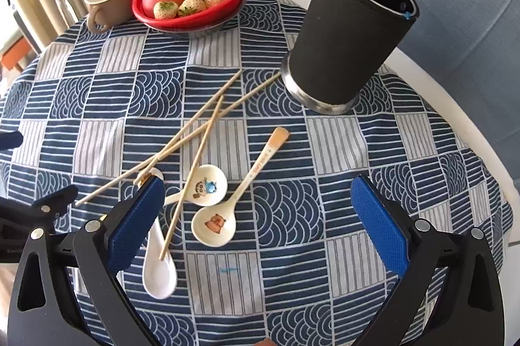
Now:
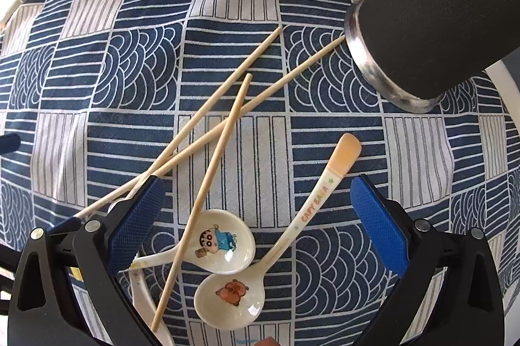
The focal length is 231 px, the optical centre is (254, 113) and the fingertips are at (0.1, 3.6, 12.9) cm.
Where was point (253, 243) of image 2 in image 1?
[226, 185]
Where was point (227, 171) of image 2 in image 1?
[211, 148]
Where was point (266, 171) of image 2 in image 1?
[233, 148]
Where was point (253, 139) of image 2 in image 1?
[225, 131]
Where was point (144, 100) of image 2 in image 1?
[162, 112]
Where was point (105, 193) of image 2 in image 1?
[133, 166]
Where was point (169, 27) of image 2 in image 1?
[175, 71]
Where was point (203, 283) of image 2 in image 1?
[197, 214]
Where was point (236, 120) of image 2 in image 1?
[215, 120]
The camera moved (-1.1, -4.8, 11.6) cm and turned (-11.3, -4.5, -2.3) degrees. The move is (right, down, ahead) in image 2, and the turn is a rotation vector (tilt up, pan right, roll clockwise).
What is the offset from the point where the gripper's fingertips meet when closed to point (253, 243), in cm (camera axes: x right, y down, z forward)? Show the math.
Same point in image 1: (226, 185)
Lens distortion: too large to triangulate
Estimated depth ≈ 11.2 cm
Right of the camera ≈ -0.1 cm
Down from the camera ≈ 7.2 cm
From the fingertips = (right, down, depth) − fingertips = (-0.1, 7.2, 11.2) − (0.1, 3.6, 12.9) = (-0.2, 3.6, -1.7) cm
Between the fingers? no
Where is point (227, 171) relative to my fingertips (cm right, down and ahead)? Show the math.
Same point in image 1: (211, 148)
Lens distortion: small
With the camera's turn undone = (211, 148) rotated by (11.3, 4.5, 2.3) degrees = (229, 101)
Parallax in y = 101 − 171 = -70 px
Pixels from centre = 101 − 113 = -12 px
Depth = (focal length × move down − pixels from centre × move ahead) ÷ parallax = (231 × (-4.8) − (-12) × 11.6) ÷ (-70) = (-1108.8 − (-139.2)) ÷ (-70) = -969.6 ÷ (-70) = 13.9 cm
Right of the camera = (x − centre x) × depth ÷ focal length = (227 − 254) × 13.9 ÷ 231 = -1.6 cm
Down from the camera = (y − centre y) × depth ÷ focal length = (171 − 113) × 13.9 ÷ 231 = 3.5 cm
From the fingertips = (right, down, depth) − fingertips = (-1.6, 3.5, 13.9) − (0.1, 3.6, 12.9) = (-1.7, -0.1, 1.0) cm
Between the fingers? maybe
